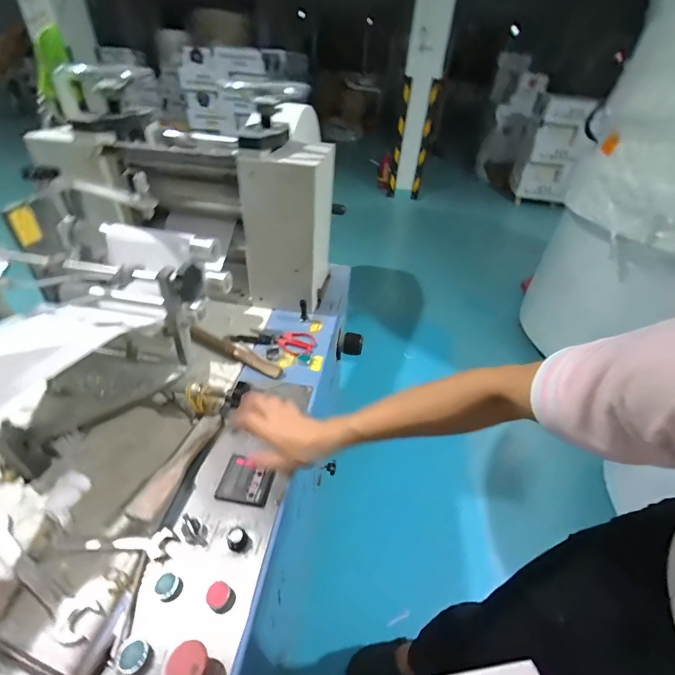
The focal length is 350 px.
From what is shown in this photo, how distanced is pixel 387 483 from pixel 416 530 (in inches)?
7.51

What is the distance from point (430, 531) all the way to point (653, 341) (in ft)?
4.240

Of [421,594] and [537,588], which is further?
[421,594]

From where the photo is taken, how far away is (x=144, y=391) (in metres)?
0.580

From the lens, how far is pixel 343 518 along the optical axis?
134.1 cm

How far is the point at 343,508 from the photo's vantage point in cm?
134.9

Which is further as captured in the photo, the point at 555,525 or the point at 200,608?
the point at 555,525

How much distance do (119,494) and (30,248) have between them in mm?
484

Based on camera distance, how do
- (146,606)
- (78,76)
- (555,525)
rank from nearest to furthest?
(146,606), (78,76), (555,525)

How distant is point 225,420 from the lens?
0.619 m

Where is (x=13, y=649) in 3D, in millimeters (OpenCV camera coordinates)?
(-343, 330, 373)

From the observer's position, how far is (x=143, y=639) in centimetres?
38.9

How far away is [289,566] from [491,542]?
28.14 inches

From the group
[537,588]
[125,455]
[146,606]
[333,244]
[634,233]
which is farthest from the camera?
[333,244]

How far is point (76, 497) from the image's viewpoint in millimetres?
496

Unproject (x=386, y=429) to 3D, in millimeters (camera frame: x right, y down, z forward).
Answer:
(59, 112, 429)

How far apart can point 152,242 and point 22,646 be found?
621 mm

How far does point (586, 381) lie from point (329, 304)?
2.478 ft

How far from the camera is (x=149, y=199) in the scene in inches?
26.45

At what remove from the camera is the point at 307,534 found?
132.5cm

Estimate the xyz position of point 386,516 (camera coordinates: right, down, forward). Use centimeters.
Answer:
(18.3, 67.6, 133.1)

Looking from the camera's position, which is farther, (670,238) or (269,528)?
(670,238)

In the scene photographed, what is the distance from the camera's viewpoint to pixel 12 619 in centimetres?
39.3
